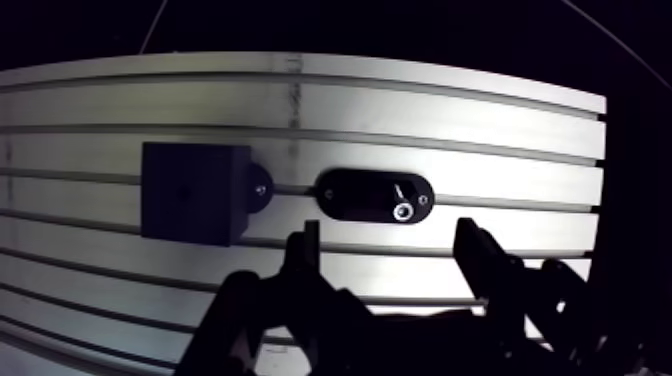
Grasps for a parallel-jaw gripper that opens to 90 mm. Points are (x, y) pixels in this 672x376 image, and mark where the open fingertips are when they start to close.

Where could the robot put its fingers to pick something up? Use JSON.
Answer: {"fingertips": [[385, 238], [397, 164]]}

